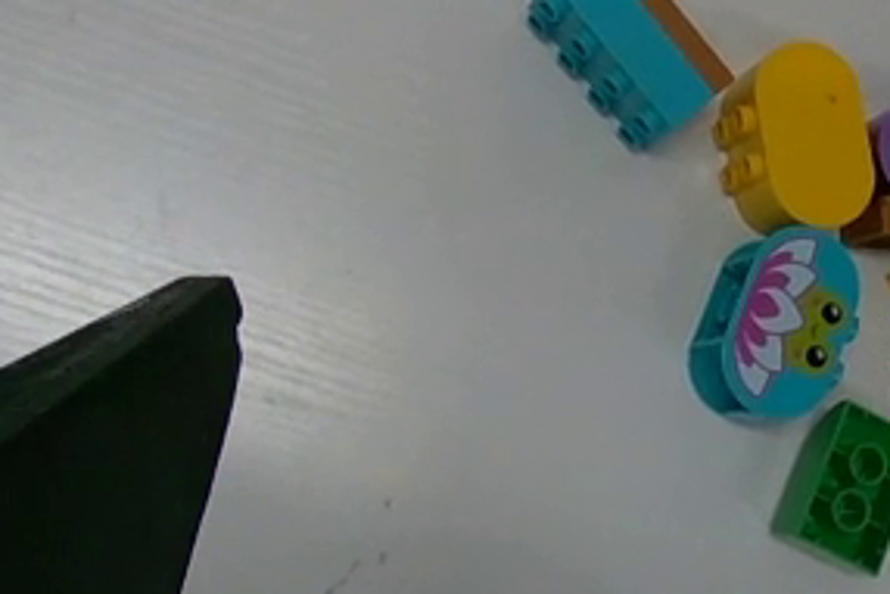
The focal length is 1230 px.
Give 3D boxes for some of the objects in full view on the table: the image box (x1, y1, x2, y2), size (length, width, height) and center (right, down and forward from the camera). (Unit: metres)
blue toy block: [688, 227, 859, 426], [0.063, 0.044, 0.032], [0.103, 0.010, 0.389] m

